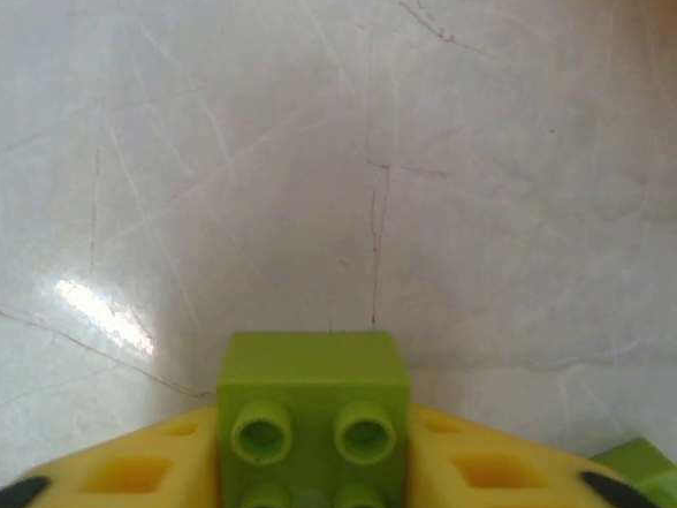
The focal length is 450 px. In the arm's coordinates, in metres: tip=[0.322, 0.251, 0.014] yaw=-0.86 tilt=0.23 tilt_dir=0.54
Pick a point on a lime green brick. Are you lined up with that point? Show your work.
Lime green brick: pixel (313, 422)
Spot straight below the gripper: (310, 428)
Gap right in the picture ≈ 0.000 m
Gap up in the picture ≈ 0.013 m
Picture right, in the arm's axes = (cos(yaw), sin(yaw)) = (cos(-0.86), sin(-0.86)) = (0.652, -0.758)
Picture up, in the arm's axes = (-sin(yaw), cos(yaw)) = (0.758, 0.652)
Move = gap right * picture right + gap up * picture up = 0.000 * (0.652, -0.758) + 0.013 * (0.758, 0.652) = (0.010, 0.008) m
Target = tip + move = (0.322, 0.251) + (0.010, 0.008) = (0.332, 0.259) m
Length of the move = sqrt(0.010^2 + 0.008^2) = 0.013 m
Lined up (within 0.02 m)? 0.013 < 0.02, so yes
